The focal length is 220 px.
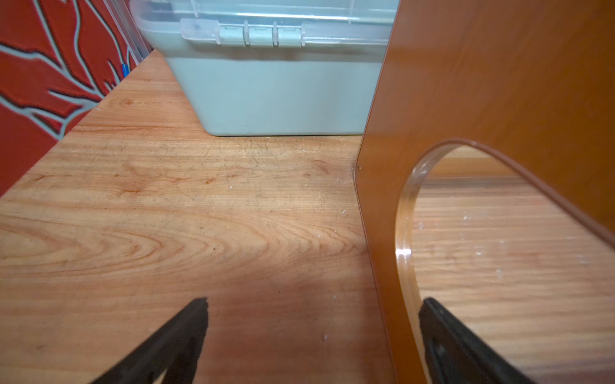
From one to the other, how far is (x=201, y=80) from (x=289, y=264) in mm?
159

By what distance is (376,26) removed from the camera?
158 millimetres

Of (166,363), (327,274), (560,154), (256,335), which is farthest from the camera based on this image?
(327,274)

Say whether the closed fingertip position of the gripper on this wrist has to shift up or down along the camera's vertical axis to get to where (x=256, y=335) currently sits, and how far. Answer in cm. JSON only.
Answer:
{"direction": "down", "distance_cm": 4.2}

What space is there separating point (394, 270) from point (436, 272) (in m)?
0.061

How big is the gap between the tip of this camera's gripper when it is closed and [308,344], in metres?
0.064

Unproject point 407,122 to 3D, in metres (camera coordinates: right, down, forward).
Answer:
(0.052, -0.032, 0.116)

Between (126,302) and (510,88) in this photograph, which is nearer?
(510,88)

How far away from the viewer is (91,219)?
0.185m

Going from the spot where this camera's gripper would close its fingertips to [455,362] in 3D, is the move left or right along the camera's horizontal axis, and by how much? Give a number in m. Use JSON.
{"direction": "right", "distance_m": 0.044}

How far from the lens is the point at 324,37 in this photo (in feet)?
0.505

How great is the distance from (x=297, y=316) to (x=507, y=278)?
16.4 centimetres

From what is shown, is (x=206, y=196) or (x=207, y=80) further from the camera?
(x=206, y=196)

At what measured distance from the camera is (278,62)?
0.171 metres

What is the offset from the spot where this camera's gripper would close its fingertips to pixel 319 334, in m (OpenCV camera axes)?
(0.006, 0.042, 0.047)

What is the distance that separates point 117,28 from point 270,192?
402 mm

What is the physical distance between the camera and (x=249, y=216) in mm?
192

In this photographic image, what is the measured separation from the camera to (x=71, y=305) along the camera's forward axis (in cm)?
14.7

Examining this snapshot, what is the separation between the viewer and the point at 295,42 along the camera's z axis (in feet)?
0.499

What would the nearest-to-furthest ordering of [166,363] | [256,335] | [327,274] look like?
[166,363], [256,335], [327,274]

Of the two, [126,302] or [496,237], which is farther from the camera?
[496,237]

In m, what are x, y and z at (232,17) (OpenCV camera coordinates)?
(-0.058, -0.115, 0.158)

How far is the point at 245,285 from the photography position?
159mm

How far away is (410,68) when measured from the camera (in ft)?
0.366

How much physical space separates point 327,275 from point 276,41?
6.45 inches

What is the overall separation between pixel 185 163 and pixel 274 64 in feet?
0.440

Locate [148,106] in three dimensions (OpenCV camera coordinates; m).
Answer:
(-0.215, -0.098, 0.284)
